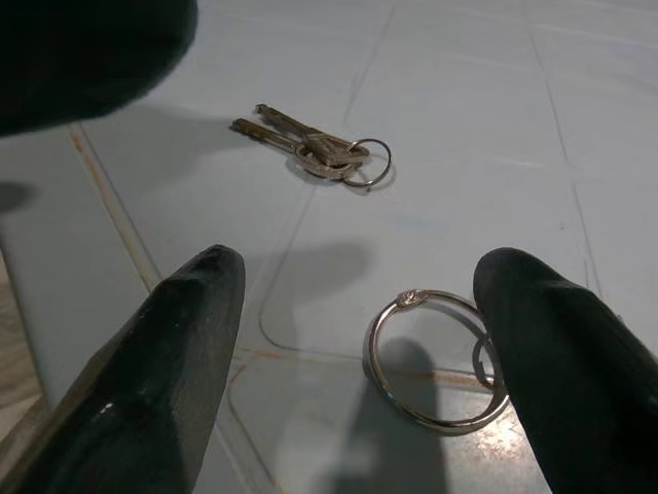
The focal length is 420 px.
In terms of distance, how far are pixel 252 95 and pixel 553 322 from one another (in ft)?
0.552

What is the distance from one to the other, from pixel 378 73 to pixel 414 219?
117mm

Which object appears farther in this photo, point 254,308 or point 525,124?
point 525,124

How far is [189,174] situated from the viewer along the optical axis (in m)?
0.156

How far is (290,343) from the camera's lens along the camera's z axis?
0.117m

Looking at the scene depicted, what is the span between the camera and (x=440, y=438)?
10.7 cm

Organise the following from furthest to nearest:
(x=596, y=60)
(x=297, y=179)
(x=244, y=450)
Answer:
1. (x=596, y=60)
2. (x=297, y=179)
3. (x=244, y=450)

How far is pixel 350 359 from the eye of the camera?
11.6cm

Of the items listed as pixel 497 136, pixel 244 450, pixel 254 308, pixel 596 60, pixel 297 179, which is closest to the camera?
pixel 244 450

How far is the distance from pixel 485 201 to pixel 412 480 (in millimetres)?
113

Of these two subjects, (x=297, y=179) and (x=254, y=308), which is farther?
(x=297, y=179)

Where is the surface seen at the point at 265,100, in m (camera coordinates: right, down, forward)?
(-0.029, -0.066, 0.198)

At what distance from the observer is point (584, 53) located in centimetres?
32.0

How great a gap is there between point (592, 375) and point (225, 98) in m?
0.178

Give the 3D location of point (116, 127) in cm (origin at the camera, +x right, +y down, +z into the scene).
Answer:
(-8.4, -4.5, 16.7)

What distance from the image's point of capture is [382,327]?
0.125 metres

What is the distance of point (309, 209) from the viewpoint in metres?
0.154

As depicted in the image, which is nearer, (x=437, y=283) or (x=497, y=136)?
(x=437, y=283)

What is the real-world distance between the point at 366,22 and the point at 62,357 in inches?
10.66

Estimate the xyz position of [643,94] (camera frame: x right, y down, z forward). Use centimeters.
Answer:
(21.2, -9.8, 28.2)

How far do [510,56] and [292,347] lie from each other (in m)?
0.272

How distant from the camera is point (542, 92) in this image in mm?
257

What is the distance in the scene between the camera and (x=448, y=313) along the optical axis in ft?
0.434
